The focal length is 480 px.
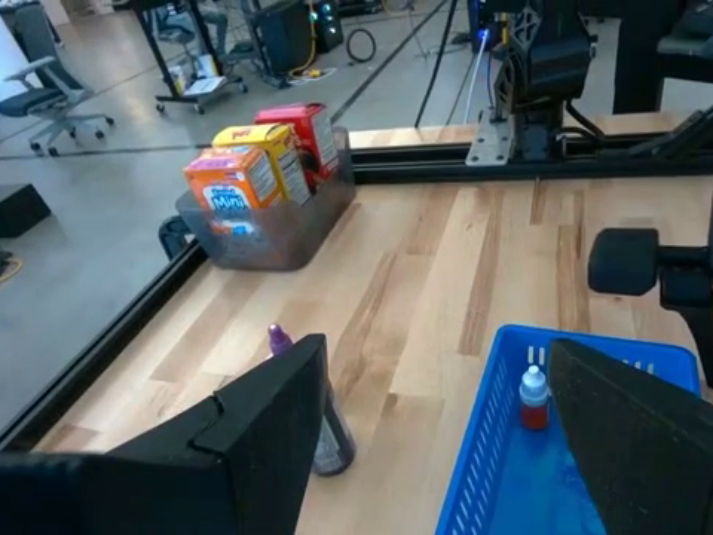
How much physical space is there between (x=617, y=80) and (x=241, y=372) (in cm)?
75.4

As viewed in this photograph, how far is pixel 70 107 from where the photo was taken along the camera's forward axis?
13.811 feet

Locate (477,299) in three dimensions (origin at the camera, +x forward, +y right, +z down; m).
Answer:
(0.417, 0.107, 0.028)

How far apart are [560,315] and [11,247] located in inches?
129.45

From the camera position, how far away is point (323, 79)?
411.5 centimetres

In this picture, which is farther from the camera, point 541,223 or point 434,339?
point 541,223

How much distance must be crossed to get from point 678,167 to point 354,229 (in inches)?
14.19

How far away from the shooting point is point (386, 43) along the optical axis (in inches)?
179.35

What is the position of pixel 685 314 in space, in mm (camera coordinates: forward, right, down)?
(274, 199, 28)

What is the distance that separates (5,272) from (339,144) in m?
2.716

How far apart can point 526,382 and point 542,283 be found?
15.3 centimetres

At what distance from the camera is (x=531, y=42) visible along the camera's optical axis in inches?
17.61

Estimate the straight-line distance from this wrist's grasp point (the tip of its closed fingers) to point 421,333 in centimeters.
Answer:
29.6

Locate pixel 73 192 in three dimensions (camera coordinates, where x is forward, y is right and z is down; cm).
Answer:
(335.7, -188.0, -50.0)

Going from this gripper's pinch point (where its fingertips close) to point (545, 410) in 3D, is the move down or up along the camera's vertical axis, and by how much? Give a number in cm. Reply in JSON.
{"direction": "down", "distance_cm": 7.1}

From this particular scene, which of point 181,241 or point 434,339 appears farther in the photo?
point 181,241

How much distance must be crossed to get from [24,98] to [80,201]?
1452 mm

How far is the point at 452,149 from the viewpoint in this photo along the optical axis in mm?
624

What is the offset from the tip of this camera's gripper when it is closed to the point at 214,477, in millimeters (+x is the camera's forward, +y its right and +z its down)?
(-52, -35, 4)

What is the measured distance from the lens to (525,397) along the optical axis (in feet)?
0.949

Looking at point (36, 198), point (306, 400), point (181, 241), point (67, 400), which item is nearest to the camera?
point (306, 400)

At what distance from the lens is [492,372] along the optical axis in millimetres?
282

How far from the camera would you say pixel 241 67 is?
4.600 m

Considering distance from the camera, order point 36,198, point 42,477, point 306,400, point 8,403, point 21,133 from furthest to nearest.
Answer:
point 21,133 > point 36,198 > point 8,403 > point 306,400 > point 42,477

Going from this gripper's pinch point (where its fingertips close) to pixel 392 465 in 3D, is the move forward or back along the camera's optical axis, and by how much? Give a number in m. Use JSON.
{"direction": "forward", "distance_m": 0.202}

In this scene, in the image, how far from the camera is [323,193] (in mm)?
549
